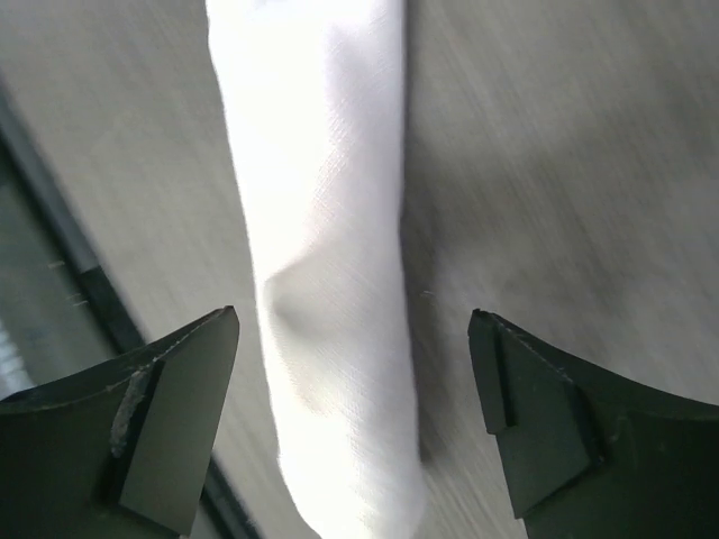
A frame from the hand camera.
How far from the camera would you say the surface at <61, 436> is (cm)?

6.3 cm

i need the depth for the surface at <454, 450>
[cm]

19.1 cm

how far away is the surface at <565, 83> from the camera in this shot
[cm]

13.4 cm

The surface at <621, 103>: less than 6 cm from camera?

No

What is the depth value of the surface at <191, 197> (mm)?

212 mm

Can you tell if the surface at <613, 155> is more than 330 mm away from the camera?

No

